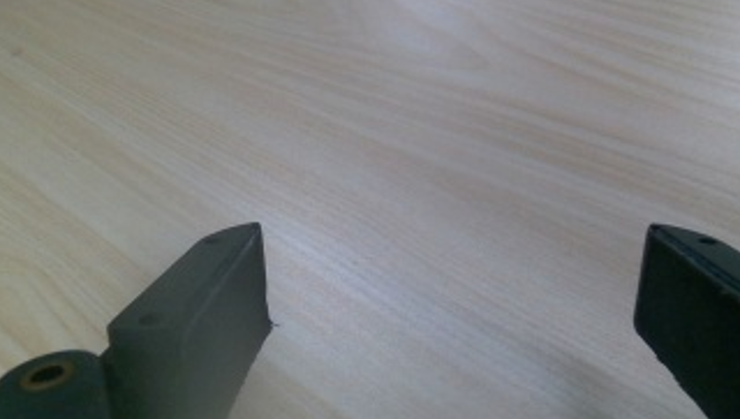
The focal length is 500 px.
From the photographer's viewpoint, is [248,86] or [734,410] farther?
[248,86]

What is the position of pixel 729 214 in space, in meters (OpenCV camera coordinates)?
(0.107, 0.001, 0.142)

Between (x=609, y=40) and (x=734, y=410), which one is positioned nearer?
(x=734, y=410)

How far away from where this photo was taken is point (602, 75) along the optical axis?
0.592 feet

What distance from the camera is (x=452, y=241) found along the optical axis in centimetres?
15.4

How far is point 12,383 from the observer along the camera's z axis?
2.49 inches

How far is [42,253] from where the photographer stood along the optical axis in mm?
180

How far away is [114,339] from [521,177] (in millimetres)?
129

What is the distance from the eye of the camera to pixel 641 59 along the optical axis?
18.1 centimetres

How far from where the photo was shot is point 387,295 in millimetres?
148

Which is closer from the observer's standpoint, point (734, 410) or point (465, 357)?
point (734, 410)

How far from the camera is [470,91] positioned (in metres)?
0.187

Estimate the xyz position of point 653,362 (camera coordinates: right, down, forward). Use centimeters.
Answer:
(7.3, 3.9, 12.4)

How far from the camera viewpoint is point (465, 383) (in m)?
0.130

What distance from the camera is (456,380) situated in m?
0.131

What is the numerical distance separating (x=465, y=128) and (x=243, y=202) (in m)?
0.082

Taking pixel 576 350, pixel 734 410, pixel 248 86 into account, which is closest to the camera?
pixel 734 410

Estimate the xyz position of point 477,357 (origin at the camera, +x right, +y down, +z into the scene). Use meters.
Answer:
(0.029, 0.040, 0.133)

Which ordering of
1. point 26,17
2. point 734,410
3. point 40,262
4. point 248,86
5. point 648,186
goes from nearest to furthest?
point 734,410 → point 648,186 → point 40,262 → point 248,86 → point 26,17

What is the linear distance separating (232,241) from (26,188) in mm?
151

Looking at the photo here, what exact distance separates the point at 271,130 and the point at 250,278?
4.40 inches

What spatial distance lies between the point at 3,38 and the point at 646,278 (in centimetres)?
30.4

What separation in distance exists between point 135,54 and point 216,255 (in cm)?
18.7
